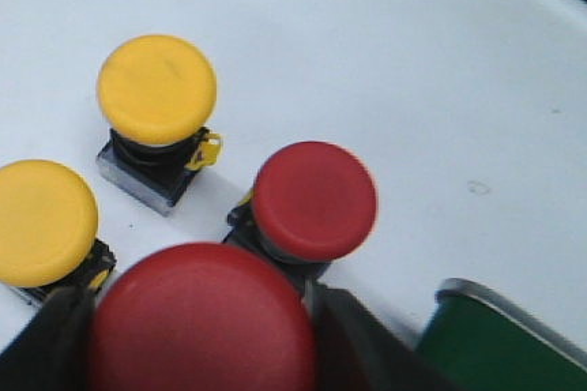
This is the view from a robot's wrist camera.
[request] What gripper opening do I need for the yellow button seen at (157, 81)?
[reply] 1.5 inches
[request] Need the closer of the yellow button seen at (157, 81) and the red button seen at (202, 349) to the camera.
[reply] the red button
